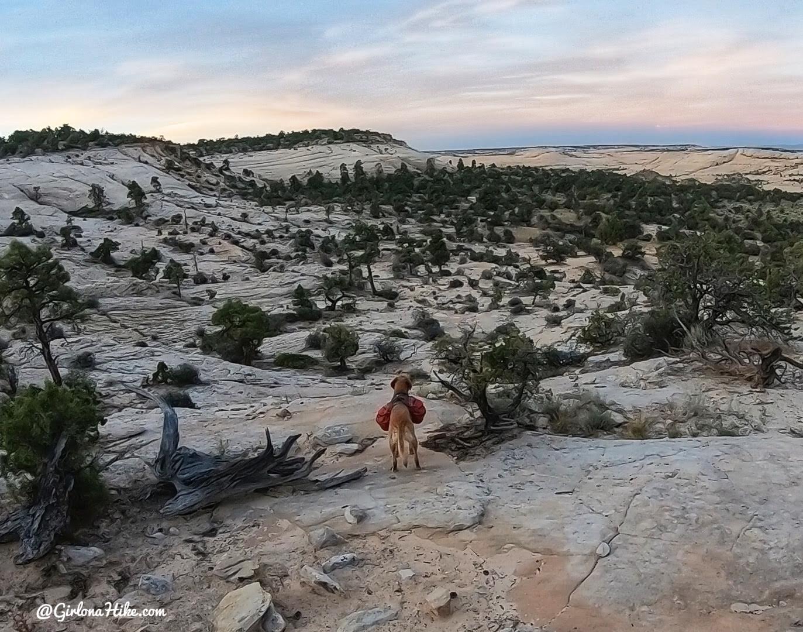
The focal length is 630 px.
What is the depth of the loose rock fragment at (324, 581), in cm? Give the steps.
Endpoints: (299, 571), (343, 590)
Actual span ≈ 35.3 cm
Span in pixels = sqrt((343 - 299)^2 + (590 - 571)^2) = 48 px
Depth = focal length * actual span / span in pixels = 630 * 35.3 / 48 = 463.3 cm
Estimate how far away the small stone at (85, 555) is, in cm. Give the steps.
Endpoints: (61, 556), (104, 556)
Actual span ≈ 35.9 cm
Span in pixels = 104 - 61 = 43 px
Depth = focal length * actual span / span in pixels = 630 * 35.9 / 43 = 526.0 cm
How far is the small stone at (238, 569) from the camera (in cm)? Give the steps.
Endpoints: (213, 568), (259, 566)
Actual span ≈ 36.8 cm
Span in pixels = sqrt((259 - 213)^2 + (568 - 566)^2) = 46 px
Depth = focal length * actual span / span in pixels = 630 * 36.8 / 46 = 504.0 cm
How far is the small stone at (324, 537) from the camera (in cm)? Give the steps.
Endpoints: (310, 544), (342, 536)
Actual span ≈ 26.9 cm
Span in pixels = sqrt((342 - 310)^2 + (544 - 536)^2) = 33 px
Depth = focal length * actual span / span in pixels = 630 * 26.9 / 33 = 513.5 cm
